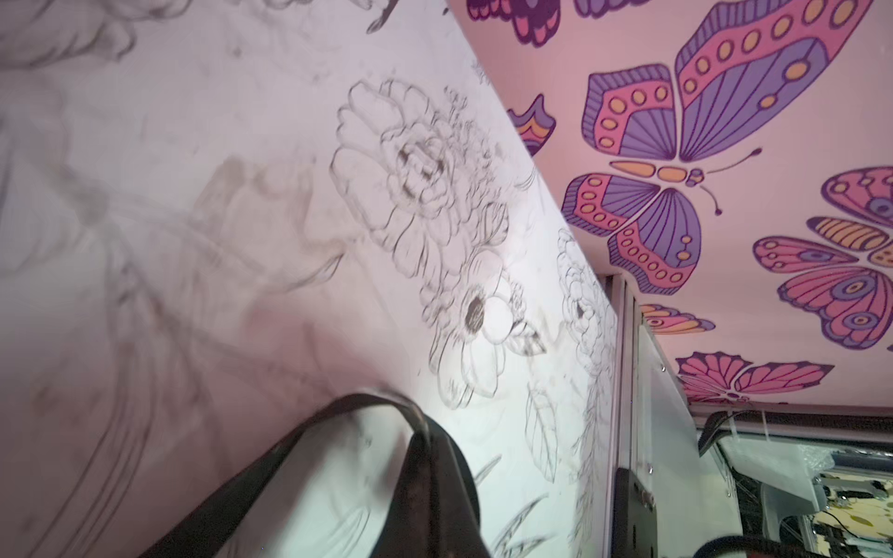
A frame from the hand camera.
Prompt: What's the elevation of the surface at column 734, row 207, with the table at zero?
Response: Its height is 11.4 cm.

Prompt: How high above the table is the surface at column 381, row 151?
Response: Its height is 0.0 cm.

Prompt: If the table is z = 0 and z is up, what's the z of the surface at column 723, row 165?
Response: It's 11.6 cm up.

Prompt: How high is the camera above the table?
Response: It's 11.6 cm up.

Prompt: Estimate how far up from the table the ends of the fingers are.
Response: I'd estimate 3.8 cm.

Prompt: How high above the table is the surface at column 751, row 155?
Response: Its height is 13.4 cm.

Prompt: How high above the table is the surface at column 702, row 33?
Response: Its height is 12.5 cm.

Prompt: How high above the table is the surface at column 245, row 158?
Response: It's 0.0 cm up.

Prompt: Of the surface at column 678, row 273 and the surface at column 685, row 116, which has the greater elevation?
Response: The surface at column 685, row 116 is higher.

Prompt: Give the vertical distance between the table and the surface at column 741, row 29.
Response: It's 14.4 cm up.

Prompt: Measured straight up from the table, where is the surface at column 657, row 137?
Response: Its height is 8.0 cm.

